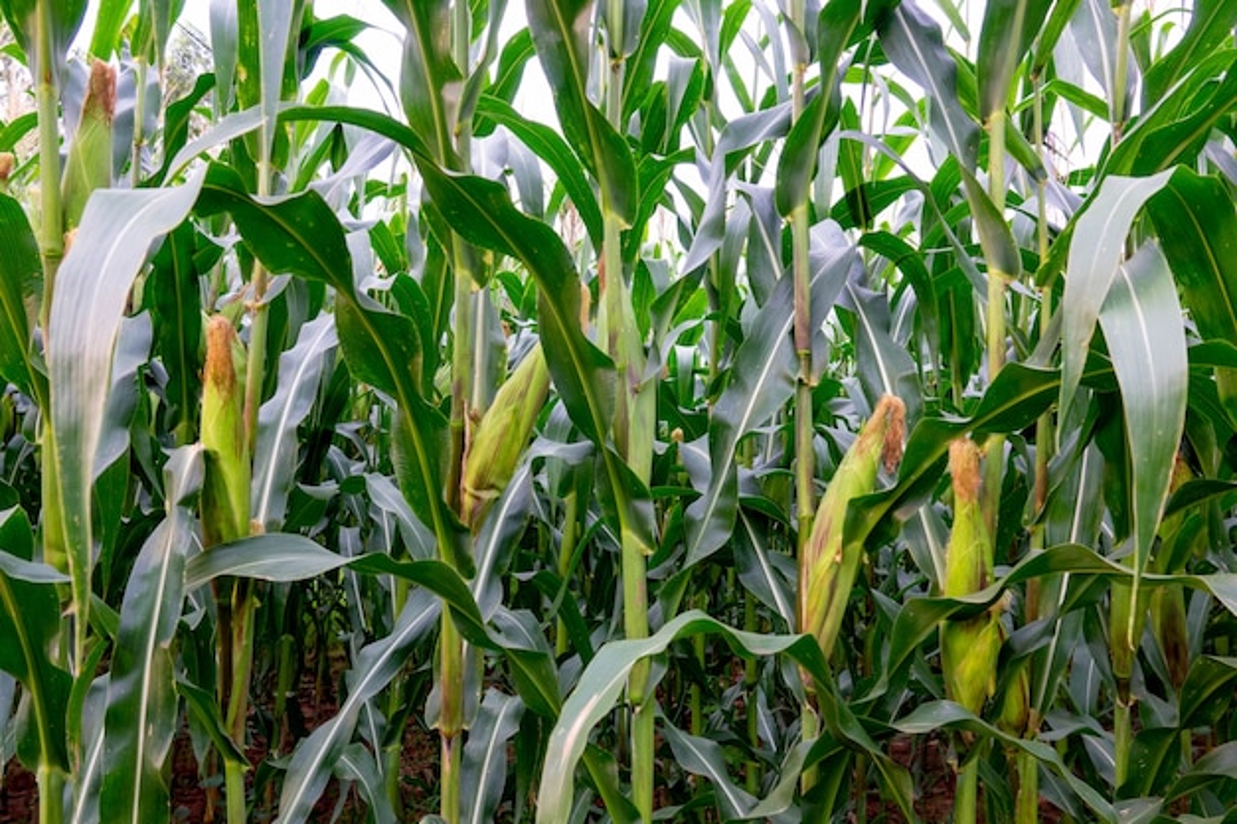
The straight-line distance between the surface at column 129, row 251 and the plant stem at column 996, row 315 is 0.88 meters.
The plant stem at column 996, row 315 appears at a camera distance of 1.39 meters.
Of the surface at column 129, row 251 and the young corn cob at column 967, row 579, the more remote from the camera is the young corn cob at column 967, row 579.
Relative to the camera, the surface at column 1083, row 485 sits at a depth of 1.46 meters.
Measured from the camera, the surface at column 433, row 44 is 1.25 meters away.
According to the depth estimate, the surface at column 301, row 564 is 1.26 meters from the camera.
